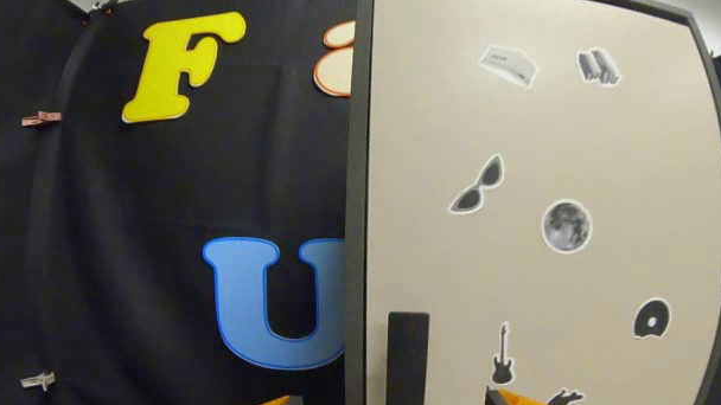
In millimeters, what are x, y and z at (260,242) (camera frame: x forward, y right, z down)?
(749, -199, 87)

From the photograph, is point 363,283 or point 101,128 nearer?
point 363,283

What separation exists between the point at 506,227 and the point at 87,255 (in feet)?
2.873

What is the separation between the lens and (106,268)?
2.366ft

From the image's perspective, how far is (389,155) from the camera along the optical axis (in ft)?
0.933

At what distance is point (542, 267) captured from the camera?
259 mm

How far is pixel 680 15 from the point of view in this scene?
0.850 feet

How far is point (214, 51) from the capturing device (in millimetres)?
793

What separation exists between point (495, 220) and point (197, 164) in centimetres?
67.3

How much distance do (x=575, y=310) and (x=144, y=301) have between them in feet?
2.621

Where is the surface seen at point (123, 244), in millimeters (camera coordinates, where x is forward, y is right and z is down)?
(739, -523, 93)

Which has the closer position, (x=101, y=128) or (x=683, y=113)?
(x=683, y=113)

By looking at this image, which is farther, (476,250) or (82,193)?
(82,193)

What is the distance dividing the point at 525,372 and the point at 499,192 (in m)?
0.161

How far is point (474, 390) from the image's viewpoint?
0.840ft

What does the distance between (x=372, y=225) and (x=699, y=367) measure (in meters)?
0.341

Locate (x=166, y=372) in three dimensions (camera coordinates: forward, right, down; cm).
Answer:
(70.2, -43.8, 41.4)

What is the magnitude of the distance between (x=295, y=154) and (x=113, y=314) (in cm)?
57.8

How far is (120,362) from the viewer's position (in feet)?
2.290

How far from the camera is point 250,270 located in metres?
0.743

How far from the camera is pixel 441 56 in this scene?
0.289 meters
